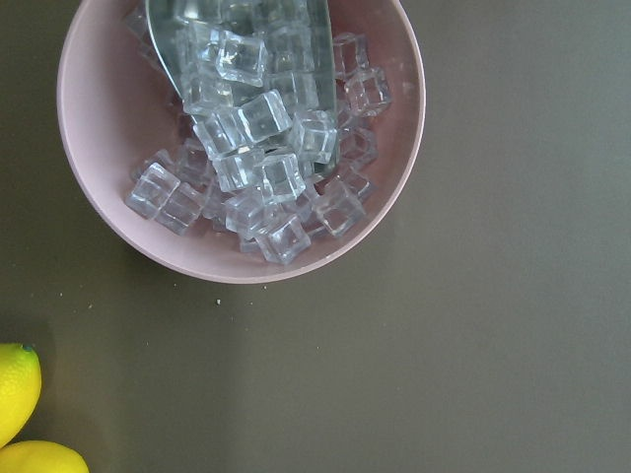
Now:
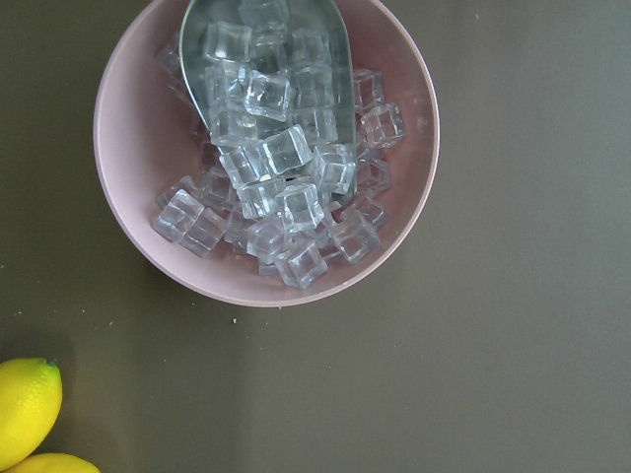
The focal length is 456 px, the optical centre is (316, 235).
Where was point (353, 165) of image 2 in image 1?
[334, 131]
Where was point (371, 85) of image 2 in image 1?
[354, 49]
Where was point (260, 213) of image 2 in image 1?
[239, 186]
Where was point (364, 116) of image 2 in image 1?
[347, 83]
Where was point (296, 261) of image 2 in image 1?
[277, 236]
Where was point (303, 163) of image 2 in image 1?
[281, 130]
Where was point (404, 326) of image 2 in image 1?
[394, 303]
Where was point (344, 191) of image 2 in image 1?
[326, 161]
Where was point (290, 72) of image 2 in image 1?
[266, 34]
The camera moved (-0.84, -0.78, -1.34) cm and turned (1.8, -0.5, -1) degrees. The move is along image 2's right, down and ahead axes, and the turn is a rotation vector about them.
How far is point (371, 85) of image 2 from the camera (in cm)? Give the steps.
In image 1: (354, 49)
Lens distortion: small
With the camera's turn undone = (354, 49) rotated by (-1.8, 0.5, 1) degrees = (361, 66)
Parallax in y = 66 − 85 = -19 px
Pixels from centre = 66 − 235 = -169 px
Depth = (focal length × move down − pixels from centre × move ahead) / parallax = (456 × (-0.78) − (-169) × (-1.34)) / (-19) = (-355.68 − 226.46) / (-19) = -582.14 / (-19) = 30.6 cm
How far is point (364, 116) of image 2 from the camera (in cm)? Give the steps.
In image 1: (347, 83)
Lens distortion: small
With the camera's turn undone = (347, 83) rotated by (-1.8, 0.5, 1) degrees = (353, 99)
Parallax in y = 99 − 116 = -17 px
Pixels from centre = 99 − 235 = -136 px
Depth = (focal length × move down − pixels from centre × move ahead) / parallax = (456 × (-0.78) − (-136) × (-1.34)) / (-17) = (-355.68 − 182.24) / (-17) = -537.92 / (-17) = 31.6 cm
